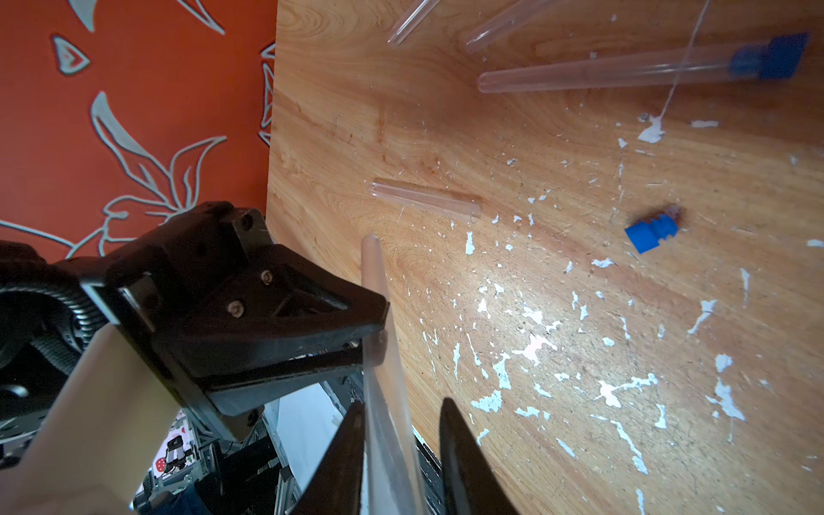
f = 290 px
If this photo were printed on thin paper and held up to a light, would the unstoppered tube at pixel (424,203) look to the left or right of the loose blue stopper at pixel (650,232) when seen from the back?
A: right
B: left
Answer: A
If a cursor that belongs on the loose blue stopper at pixel (650,232) sat on the unstoppered tube at pixel (424,203) instead, which way would it be off, right or left?
A: left
B: right
Answer: A
